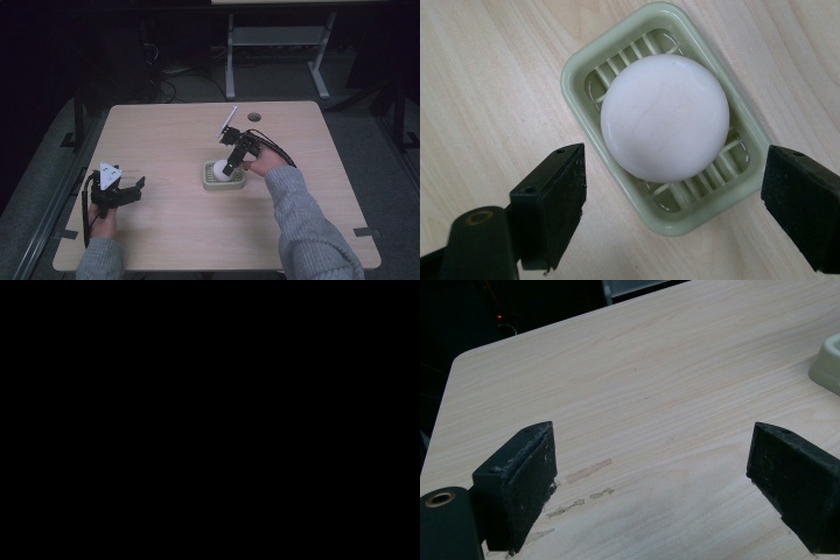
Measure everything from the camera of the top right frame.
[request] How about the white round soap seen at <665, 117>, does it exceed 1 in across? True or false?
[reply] true
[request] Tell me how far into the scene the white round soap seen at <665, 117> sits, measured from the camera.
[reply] 12.4 cm
